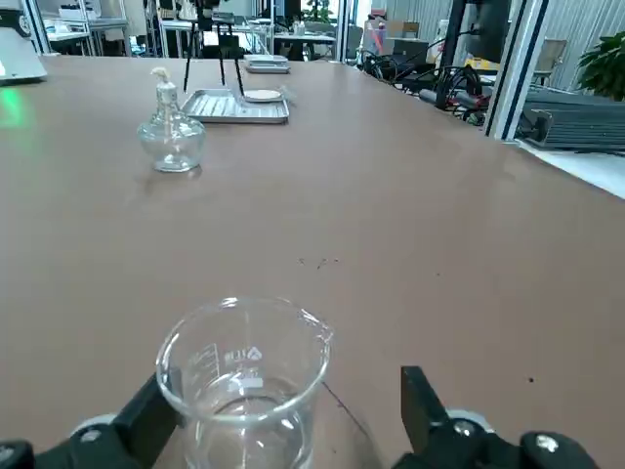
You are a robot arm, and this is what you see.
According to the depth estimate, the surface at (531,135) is 67.7 centimetres from the camera.
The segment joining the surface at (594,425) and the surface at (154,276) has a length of 28.5 centimetres.
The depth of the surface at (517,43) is 57.9 centimetres.
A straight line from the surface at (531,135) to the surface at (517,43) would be 17.1 centimetres long.
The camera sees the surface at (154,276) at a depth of 28.1 centimetres.
